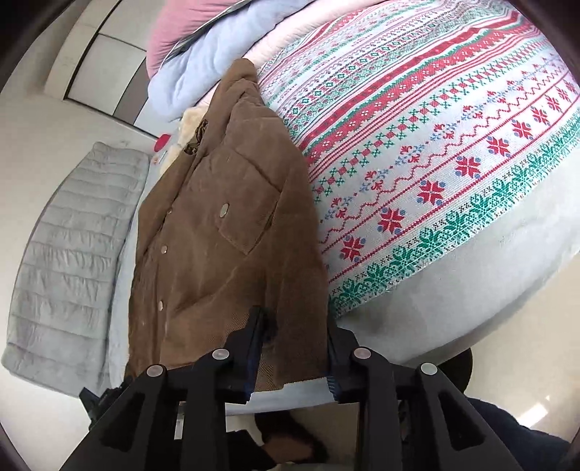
The difference in camera distance, the spot at (328, 436) minus the spot at (286, 187), is 29.8 centimeters.
The spot at (438, 152) has a depth from the camera of 10.4 centimeters.
Along the camera's viewing axis, the spot at (405, 288) is 10.7 centimeters out.
The distance of the spot at (123, 199) from the spot at (438, 152) is about 154.7 centimeters.
The distance between the lens and the spot at (120, 163) is 121.4 centimeters.
